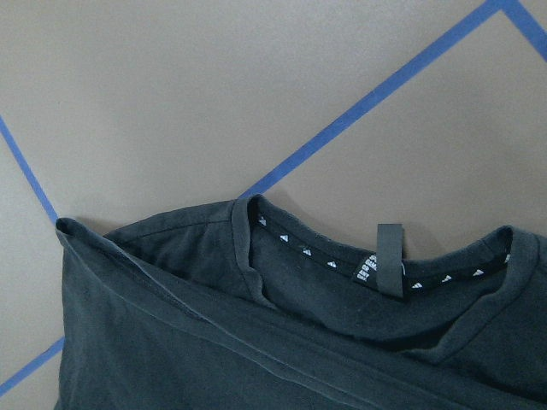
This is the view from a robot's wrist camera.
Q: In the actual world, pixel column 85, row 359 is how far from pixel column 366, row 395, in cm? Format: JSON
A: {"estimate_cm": 26.3}
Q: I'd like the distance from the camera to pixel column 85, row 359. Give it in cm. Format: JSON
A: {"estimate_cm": 37.3}
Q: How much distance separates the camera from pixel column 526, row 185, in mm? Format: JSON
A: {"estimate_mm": 246}
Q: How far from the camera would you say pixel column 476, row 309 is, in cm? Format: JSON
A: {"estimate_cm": 24.9}
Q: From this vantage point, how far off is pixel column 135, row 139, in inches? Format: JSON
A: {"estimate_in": 13.5}
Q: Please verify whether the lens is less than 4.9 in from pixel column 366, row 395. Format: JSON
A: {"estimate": false}
